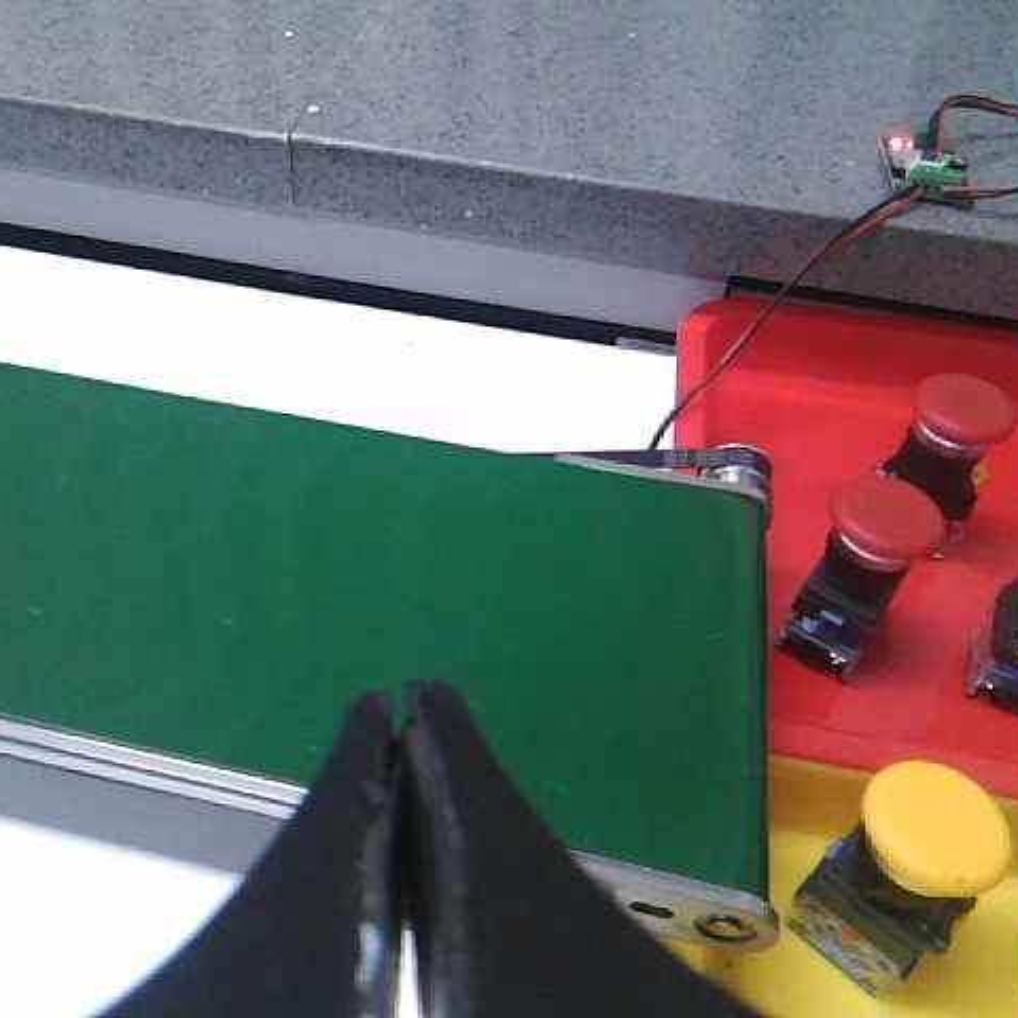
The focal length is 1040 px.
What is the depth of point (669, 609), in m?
0.343
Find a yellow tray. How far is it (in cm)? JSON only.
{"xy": [983, 976], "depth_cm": 32.7}
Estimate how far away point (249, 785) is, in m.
0.301
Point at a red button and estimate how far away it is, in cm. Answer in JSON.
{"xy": [959, 408], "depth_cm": 39.9}
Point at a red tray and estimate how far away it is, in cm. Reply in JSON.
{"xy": [817, 391], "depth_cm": 51.8}
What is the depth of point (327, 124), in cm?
51.1
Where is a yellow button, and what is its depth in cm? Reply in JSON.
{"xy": [936, 828], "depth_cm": 28.1}
